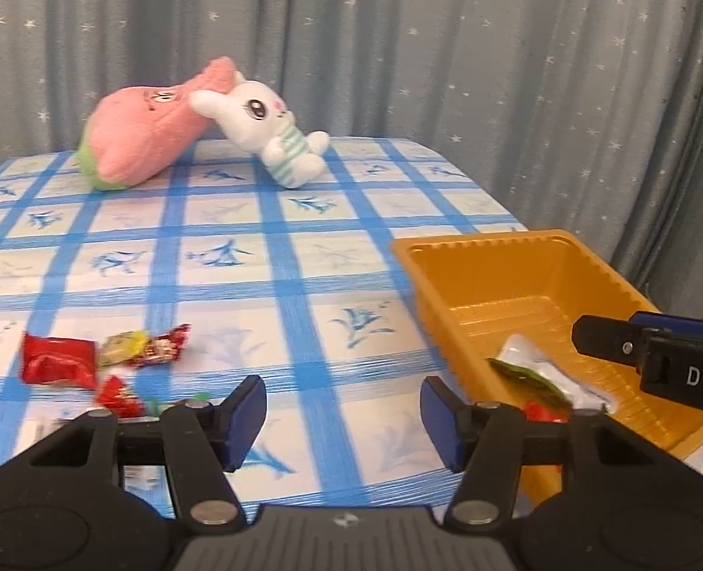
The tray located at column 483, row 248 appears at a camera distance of 15.4 inches.
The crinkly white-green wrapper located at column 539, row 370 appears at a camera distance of 12.5 inches.
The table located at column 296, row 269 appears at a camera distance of 16.7 inches.
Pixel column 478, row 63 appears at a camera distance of 31.1 inches.
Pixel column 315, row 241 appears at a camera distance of 18.5 inches.
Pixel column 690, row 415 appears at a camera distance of 10.7 inches.
